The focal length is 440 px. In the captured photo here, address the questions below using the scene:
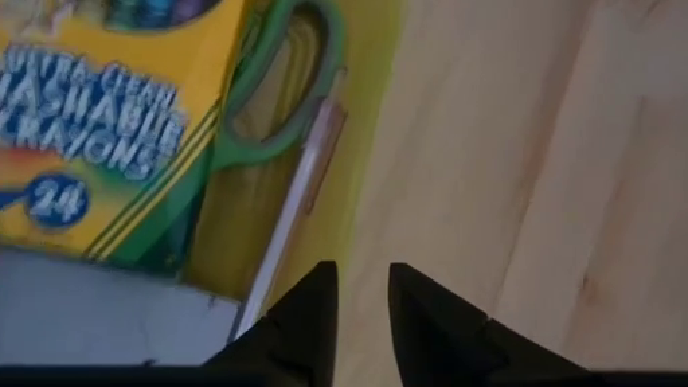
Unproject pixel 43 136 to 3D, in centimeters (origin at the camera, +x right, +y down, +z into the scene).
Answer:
(-7.9, -1.5, 11.2)

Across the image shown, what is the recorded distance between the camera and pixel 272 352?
61 mm

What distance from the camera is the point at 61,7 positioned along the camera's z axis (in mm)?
113

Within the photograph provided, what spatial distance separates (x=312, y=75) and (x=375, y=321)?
104 mm

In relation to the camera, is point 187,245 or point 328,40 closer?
point 187,245

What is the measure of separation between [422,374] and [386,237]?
0.352 feet

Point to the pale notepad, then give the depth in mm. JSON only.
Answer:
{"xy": [70, 328], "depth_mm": 136}

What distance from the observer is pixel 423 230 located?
0.628 ft

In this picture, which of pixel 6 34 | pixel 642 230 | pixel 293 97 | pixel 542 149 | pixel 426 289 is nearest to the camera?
pixel 426 289

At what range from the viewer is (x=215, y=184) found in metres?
0.16

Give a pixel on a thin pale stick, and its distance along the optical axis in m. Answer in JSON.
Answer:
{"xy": [296, 194], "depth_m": 0.170}

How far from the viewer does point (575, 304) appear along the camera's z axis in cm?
22.1

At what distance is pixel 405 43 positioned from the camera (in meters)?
0.19

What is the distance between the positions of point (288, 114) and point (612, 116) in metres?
0.17

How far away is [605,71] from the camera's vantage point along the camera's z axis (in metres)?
0.23

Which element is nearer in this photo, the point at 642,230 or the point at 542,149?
the point at 542,149

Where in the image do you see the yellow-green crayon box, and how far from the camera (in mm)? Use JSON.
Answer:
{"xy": [70, 100], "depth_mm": 114}

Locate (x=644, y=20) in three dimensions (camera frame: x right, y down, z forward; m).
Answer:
(0.157, -0.090, 0.234)

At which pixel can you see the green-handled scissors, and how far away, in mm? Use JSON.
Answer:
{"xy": [288, 73], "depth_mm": 168}

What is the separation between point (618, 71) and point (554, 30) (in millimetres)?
45

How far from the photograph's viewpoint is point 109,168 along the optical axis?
116 millimetres
